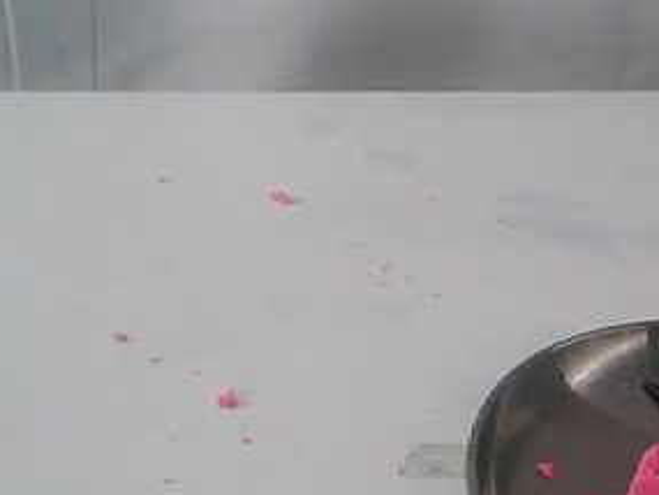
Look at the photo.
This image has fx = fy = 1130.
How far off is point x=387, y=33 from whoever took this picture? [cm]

81.4 cm

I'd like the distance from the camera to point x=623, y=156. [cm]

72.8 cm

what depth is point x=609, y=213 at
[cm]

64.4 cm

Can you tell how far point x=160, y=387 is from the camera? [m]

0.451 m

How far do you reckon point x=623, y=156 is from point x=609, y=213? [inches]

3.8 in

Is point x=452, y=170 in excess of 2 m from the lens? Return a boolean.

False

